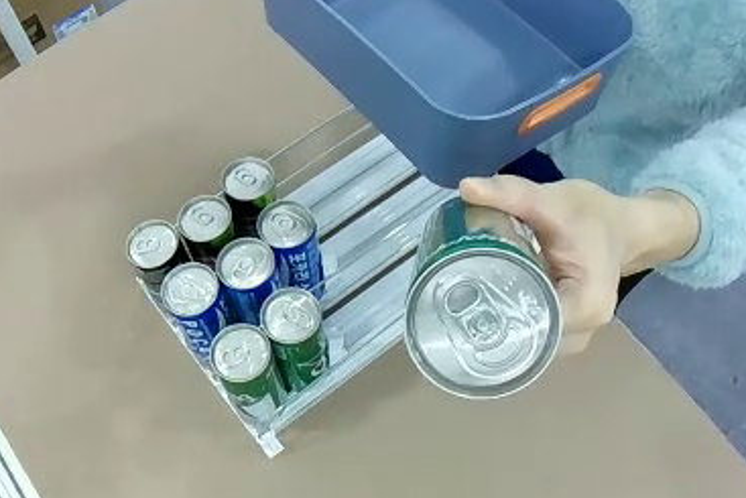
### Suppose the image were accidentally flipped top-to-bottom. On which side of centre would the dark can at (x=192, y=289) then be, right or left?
left

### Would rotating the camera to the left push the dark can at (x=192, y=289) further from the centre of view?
no

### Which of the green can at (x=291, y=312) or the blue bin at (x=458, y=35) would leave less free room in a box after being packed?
the blue bin

